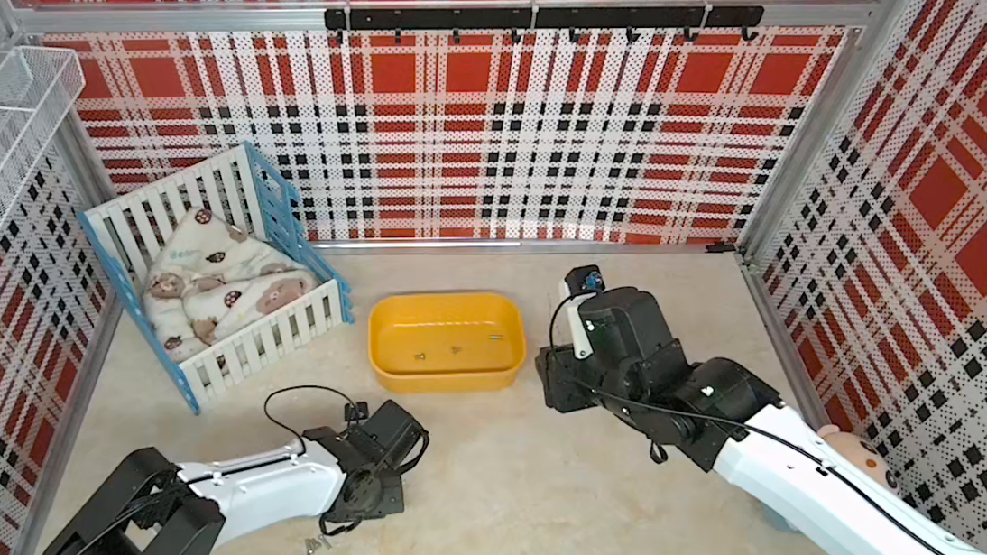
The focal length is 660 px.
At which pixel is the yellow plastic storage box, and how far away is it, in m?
(419, 342), 1.089 m
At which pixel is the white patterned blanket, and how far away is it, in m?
(206, 276), 1.167 m
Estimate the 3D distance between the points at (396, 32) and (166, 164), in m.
0.494
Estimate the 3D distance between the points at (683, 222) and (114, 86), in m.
1.014
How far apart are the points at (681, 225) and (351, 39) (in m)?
0.699
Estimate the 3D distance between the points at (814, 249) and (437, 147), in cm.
65.1
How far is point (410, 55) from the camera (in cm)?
99.3
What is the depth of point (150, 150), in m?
1.128
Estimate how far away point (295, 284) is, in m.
1.054
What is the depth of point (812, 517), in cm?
47.3
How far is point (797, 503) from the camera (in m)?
0.481
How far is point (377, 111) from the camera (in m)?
1.072
